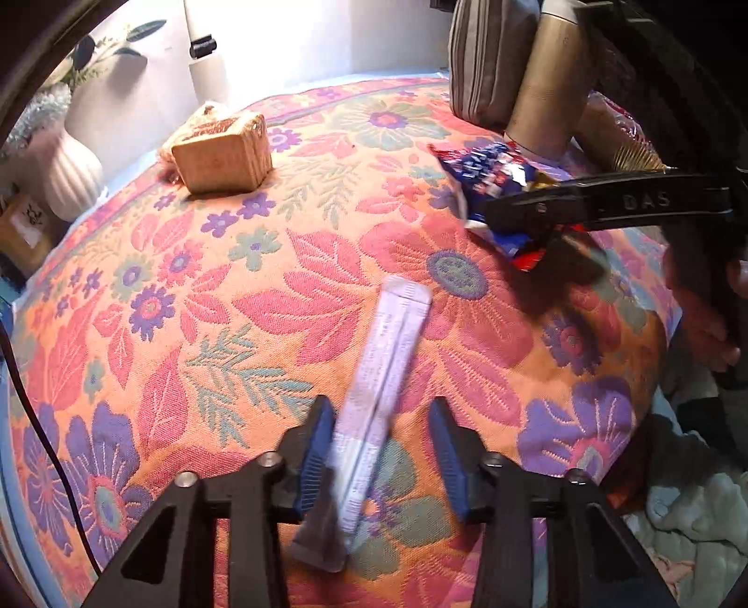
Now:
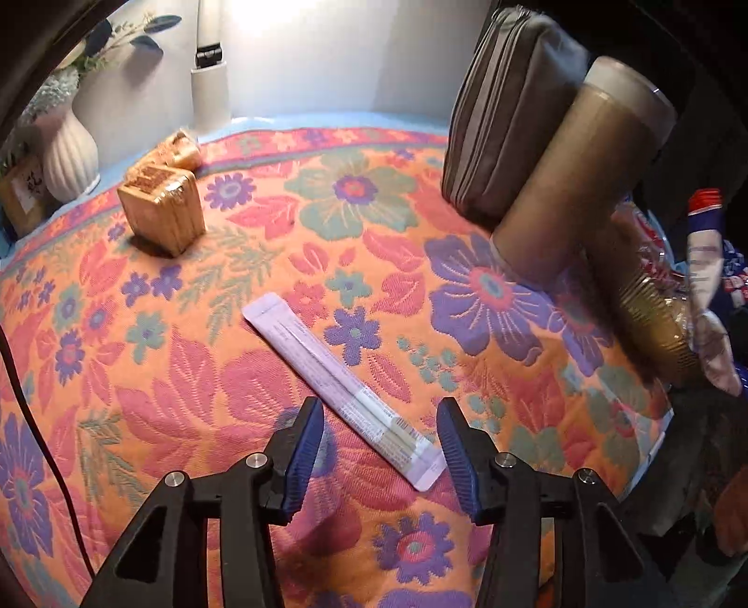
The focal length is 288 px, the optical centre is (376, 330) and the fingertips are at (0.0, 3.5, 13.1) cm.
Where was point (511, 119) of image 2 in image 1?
[498, 45]
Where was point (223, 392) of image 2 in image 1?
[368, 257]
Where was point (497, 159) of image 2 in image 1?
[495, 75]
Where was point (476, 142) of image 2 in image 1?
[475, 66]
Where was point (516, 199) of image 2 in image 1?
[516, 102]
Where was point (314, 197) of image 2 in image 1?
[358, 129]
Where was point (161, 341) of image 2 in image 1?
[277, 245]
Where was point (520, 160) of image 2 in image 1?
[510, 75]
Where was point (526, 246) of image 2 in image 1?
[534, 134]
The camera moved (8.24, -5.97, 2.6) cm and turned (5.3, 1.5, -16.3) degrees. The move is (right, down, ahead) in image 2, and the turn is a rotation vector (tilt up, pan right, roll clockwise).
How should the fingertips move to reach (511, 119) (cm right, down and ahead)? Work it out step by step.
Same point in image 1: (498, 45)
Lens distortion: too large to triangulate
Depth ≈ 14.9 cm
Right of the camera ≈ 9.8 cm
Down from the camera ≈ -15.3 cm
From the fingertips = (right, down, depth) − fingertips = (9.8, -15.3, 14.9) − (0.0, 3.5, 13.1) = (9.8, -18.8, 1.8) cm
Would closing now pinch that exact spot? no
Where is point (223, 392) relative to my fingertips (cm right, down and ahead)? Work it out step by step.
Same point in image 1: (368, 257)
Lens distortion: too large to triangulate
Depth ≈ 13.6 cm
Right of the camera ≈ -8.2 cm
Down from the camera ≈ 3.3 cm
From the fingertips = (right, down, depth) − fingertips = (-8.2, 3.3, 13.6) − (0.0, 3.5, 13.1) = (-8.2, -0.2, 0.5) cm
Would closing now pinch that exact spot? no
